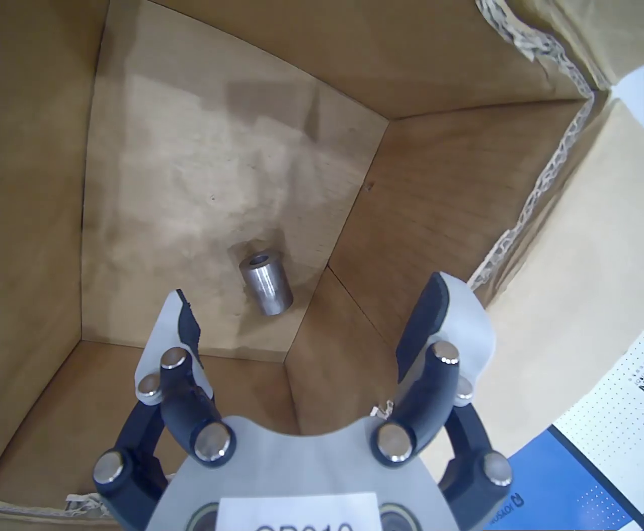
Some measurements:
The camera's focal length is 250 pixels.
- For my lab report, what is the width of the metal sleeve?
- The metal sleeve measures 0.034 meters across.
- Find the distance between the cardboard box at pixel (452, 177) and the metal sleeve at pixel (266, 286).
- From the cardboard box to the metal sleeve it is 0.161 meters.
- Compute the real length of the metal sleeve.
- The object referred to as the metal sleeve is roughly 0.059 meters long.
